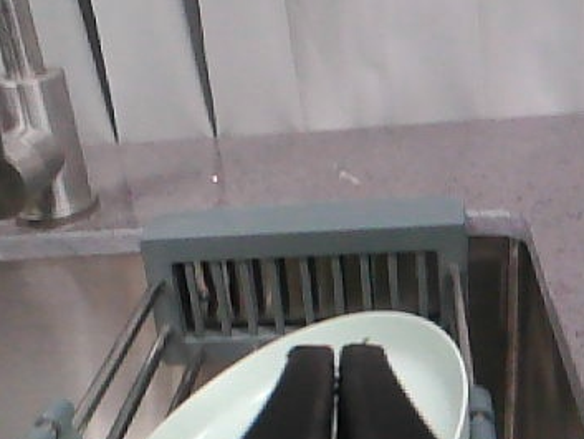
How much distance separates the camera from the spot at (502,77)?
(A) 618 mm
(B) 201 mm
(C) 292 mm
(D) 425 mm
(A) 618 mm
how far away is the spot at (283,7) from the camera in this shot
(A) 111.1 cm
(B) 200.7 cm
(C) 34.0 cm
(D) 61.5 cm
(D) 61.5 cm
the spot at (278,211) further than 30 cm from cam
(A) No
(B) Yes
(B) Yes
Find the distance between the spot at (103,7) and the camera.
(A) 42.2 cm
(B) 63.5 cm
(B) 63.5 cm
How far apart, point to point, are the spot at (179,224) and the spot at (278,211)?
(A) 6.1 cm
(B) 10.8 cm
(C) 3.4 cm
(A) 6.1 cm
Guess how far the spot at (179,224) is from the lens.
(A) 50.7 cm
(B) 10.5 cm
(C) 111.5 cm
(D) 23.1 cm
(A) 50.7 cm
